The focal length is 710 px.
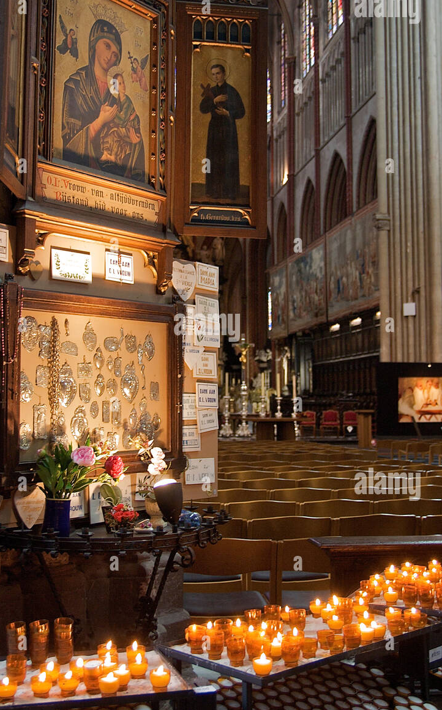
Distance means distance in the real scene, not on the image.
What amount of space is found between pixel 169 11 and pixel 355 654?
3.98 meters

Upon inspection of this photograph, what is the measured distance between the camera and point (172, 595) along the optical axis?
4.03 metres

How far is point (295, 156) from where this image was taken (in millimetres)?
29370

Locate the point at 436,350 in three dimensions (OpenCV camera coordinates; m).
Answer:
(5.68, -0.11, 18.71)

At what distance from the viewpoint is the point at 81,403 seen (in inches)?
156

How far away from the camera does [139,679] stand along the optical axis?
239 centimetres

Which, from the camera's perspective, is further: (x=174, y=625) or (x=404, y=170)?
(x=404, y=170)

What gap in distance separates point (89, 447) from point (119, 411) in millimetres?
678

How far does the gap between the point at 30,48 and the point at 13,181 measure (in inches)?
32.9

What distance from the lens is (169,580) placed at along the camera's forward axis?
4008 millimetres

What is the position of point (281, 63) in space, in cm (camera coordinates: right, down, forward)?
(269, -1290, 3128)

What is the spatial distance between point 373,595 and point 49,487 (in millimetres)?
1666

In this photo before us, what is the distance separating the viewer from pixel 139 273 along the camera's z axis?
14.4 feet

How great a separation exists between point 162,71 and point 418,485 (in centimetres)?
450

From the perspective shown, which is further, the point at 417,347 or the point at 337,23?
the point at 337,23

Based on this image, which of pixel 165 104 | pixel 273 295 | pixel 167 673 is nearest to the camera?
pixel 167 673

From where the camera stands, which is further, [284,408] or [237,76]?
[284,408]

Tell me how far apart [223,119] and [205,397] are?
194 cm

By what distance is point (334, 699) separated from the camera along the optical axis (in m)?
2.96

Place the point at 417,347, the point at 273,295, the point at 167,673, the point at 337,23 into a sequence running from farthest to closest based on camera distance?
the point at 273,295, the point at 337,23, the point at 417,347, the point at 167,673

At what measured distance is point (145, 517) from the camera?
3.96 meters

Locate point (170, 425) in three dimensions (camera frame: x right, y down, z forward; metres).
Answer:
(-0.32, 0.44, 4.42)

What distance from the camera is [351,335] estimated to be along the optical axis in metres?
23.2
